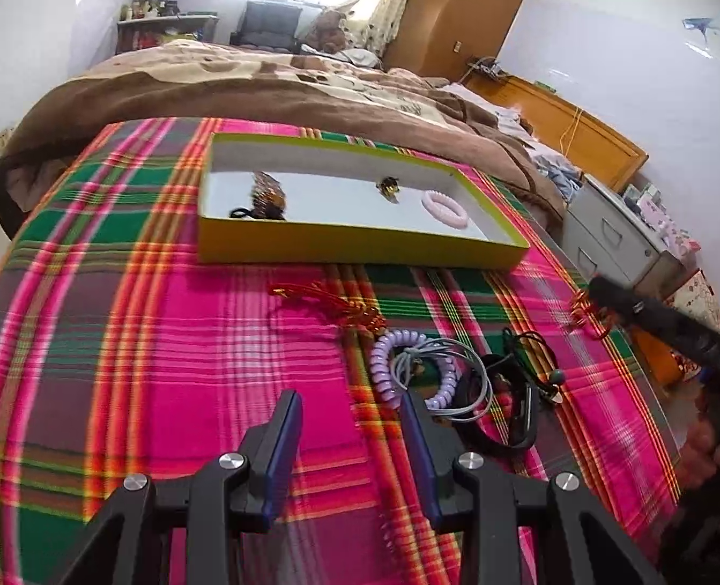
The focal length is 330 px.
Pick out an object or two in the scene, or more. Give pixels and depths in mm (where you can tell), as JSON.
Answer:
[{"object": "red tassel charm", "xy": [336, 305], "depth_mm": 190}, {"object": "pink bead bracelet", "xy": [445, 209]}, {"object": "dark band", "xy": [513, 399]}, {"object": "lilac spiral hair tie", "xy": [414, 370]}, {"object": "brown blanket", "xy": [261, 88], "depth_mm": 692}, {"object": "yellow tray", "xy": [358, 246], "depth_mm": 216}]

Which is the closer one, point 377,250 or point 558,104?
point 377,250

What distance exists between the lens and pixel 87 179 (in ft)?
0.662

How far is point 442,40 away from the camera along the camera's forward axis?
68.14 inches

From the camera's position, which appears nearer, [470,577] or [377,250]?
[470,577]

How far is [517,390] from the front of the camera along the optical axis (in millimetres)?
186

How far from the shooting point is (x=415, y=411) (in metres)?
0.100

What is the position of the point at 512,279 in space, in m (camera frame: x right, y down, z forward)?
(0.147, -0.014, 0.294)

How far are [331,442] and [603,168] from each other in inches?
65.26

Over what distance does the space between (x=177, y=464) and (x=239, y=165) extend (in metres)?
0.262

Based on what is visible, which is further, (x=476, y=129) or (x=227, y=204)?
(x=476, y=129)

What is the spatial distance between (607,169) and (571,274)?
50.64 inches

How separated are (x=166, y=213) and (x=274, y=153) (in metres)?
0.126

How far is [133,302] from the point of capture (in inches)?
5.89

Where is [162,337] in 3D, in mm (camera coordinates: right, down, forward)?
(-99, 21, 143)

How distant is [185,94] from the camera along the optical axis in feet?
1.813

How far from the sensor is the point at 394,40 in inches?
85.94

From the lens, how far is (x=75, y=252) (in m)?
0.155
